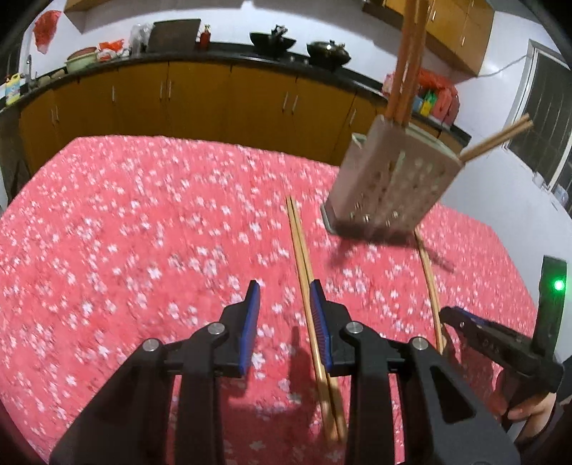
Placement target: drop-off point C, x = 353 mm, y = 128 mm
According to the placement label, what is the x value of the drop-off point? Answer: The x value of the drop-off point is 353 mm.
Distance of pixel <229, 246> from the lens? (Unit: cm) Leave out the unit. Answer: 20.5
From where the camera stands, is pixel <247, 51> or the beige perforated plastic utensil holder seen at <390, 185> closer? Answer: beige perforated plastic utensil holder seen at <390, 185>
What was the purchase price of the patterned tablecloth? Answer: Cannot be determined from the photo
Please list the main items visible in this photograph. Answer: Chopsticks, holder, patterned tablecloth, pans, cabinets, black grippers
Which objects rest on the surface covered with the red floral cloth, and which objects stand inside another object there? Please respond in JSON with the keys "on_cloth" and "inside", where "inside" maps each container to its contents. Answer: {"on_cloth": ["chopsticks", "beige holder"], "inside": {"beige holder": ["chopsticks"]}}
